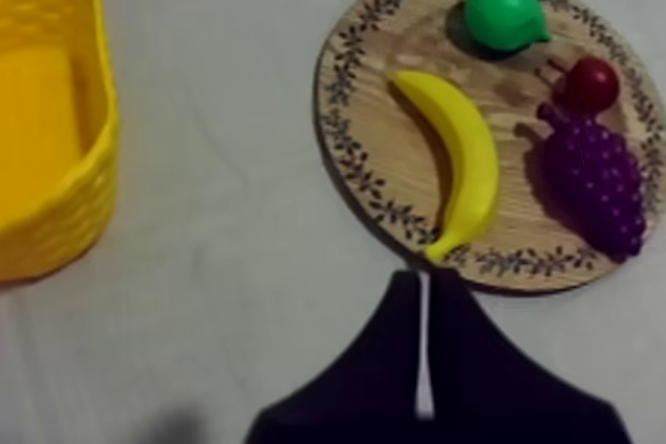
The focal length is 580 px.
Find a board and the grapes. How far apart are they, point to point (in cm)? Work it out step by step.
Board: pixel (372, 138), depth ≈ 44.2 cm
Grapes: pixel (593, 175), depth ≈ 41.9 cm
Offset across the image ≈ 17.0 cm
Depth offset = 44.2 − 41.9 = 2.3 cm
Distance = √(offset across the image² + depth offset²) = √(17.0² + 2.3²) = 17.2 cm
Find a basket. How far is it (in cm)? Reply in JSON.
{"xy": [0, 123], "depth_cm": 37.9}
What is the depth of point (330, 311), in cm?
38.4
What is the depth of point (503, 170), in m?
0.461
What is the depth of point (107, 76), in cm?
30.0
